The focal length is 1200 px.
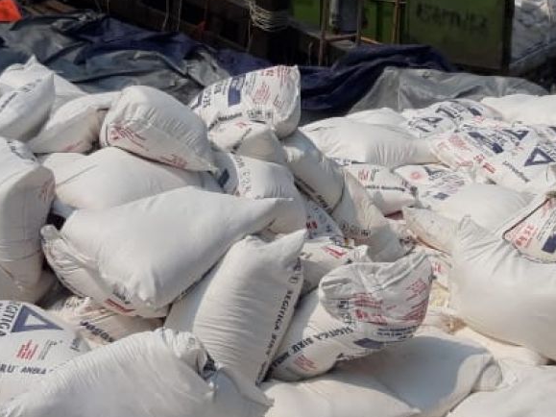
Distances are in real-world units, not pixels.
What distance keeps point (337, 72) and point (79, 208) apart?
3486 mm

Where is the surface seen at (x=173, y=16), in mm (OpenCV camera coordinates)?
(-711, -1303, 8145)

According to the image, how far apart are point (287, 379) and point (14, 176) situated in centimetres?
97

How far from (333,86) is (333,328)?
12.3 ft

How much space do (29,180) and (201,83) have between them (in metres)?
3.38

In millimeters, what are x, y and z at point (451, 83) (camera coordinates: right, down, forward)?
(979, -706, 6686)

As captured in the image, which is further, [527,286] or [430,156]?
[430,156]

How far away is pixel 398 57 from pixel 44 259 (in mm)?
4001

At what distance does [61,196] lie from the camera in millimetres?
3709

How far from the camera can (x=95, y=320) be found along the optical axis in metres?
3.37

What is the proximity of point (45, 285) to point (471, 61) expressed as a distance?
17.9 feet

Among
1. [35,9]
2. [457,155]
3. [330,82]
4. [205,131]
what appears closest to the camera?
[205,131]

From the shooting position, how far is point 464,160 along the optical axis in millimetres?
5067

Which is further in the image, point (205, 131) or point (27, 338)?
point (205, 131)

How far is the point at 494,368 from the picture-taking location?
3467 mm

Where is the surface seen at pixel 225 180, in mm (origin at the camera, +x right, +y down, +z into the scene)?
(-173, -93, 3938)

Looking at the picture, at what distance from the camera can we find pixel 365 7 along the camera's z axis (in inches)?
344

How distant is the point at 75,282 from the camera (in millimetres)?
3381

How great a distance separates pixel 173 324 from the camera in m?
3.28

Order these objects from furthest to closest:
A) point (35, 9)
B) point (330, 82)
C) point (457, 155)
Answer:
1. point (35, 9)
2. point (330, 82)
3. point (457, 155)

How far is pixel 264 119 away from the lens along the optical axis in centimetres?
430

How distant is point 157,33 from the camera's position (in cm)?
716
